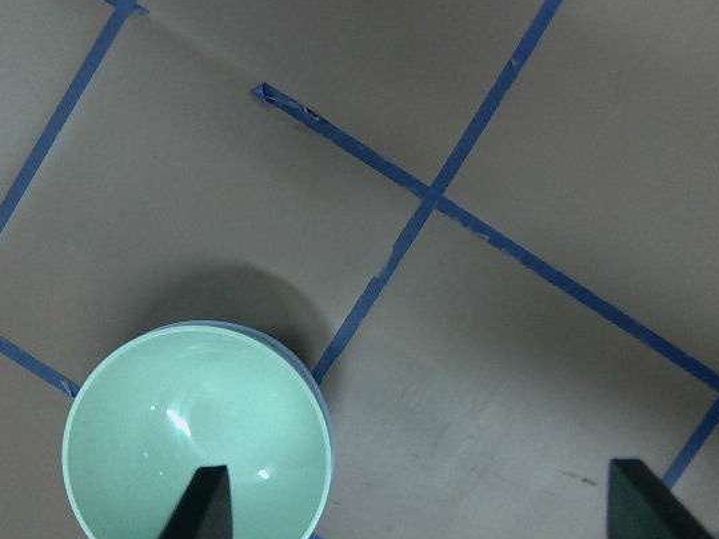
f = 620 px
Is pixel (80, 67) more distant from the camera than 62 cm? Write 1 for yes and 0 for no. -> 0
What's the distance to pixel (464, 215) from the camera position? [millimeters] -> Approx. 410 mm
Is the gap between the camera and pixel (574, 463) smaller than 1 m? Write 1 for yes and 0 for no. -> 1
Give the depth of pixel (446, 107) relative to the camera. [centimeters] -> Approx. 40.5 cm
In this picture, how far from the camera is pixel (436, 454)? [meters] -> Approx. 0.424 m
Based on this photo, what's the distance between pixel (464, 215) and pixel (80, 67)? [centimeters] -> Approx. 27.4 cm
